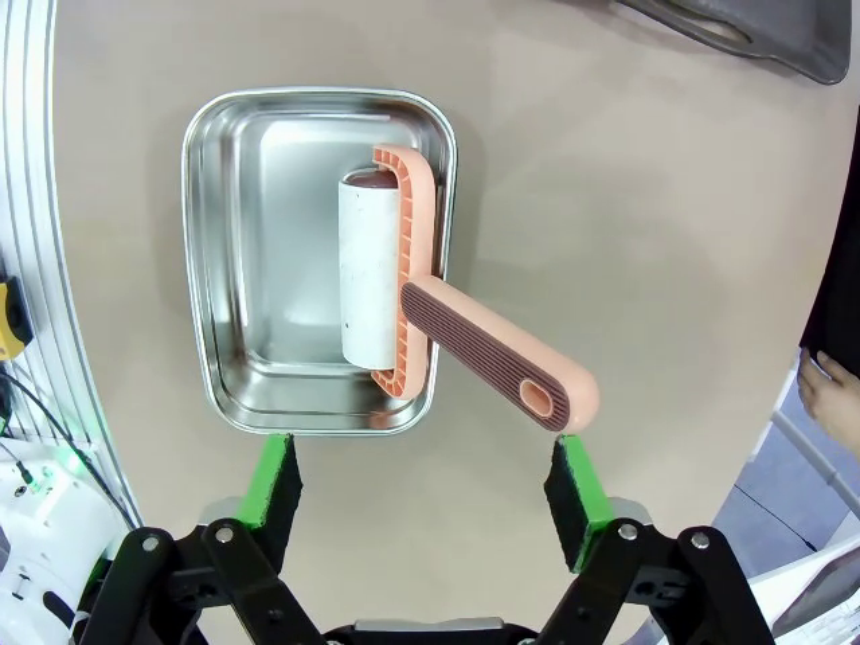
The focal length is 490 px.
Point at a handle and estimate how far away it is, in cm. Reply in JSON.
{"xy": [539, 379], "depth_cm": 16.0}
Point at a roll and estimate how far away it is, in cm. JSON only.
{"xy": [368, 195], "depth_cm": 22.3}
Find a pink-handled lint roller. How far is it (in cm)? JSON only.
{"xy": [390, 285], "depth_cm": 24.0}
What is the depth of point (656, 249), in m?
0.303
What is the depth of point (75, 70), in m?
0.205
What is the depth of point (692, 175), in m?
0.281
